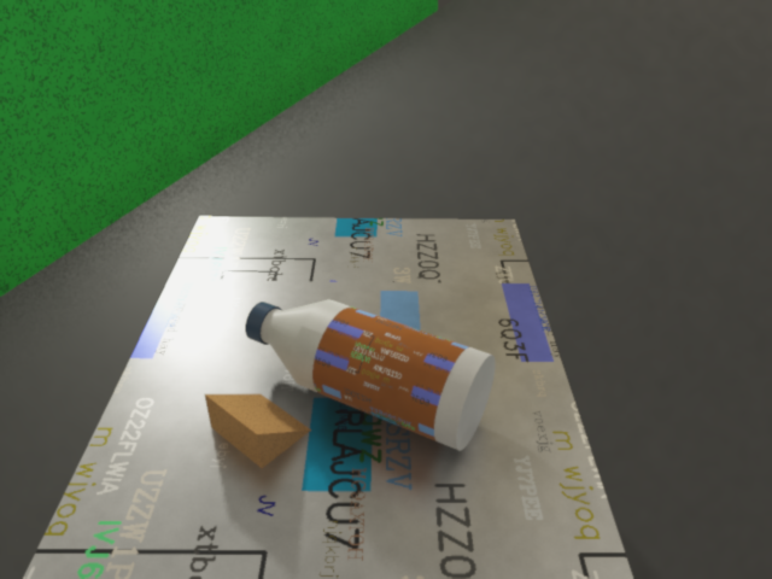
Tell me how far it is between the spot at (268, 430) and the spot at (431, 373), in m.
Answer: 0.109
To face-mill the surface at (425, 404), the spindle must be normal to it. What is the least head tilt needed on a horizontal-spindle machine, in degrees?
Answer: 23
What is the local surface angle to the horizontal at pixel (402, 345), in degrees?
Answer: 11
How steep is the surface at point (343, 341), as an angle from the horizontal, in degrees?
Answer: 33
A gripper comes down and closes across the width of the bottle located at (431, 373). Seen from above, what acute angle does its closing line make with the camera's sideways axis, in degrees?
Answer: 62
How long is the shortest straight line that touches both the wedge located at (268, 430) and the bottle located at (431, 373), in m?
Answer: 0.021
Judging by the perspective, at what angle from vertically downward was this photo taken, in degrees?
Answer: 55
